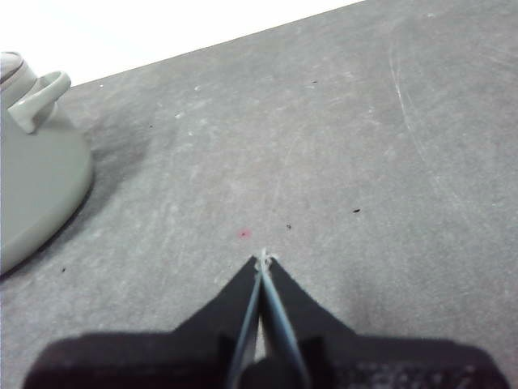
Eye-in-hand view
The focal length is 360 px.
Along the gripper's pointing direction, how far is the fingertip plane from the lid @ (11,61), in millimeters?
234 mm.

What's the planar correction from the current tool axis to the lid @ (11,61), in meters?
Left: 0.222 m; up: 0.065 m.

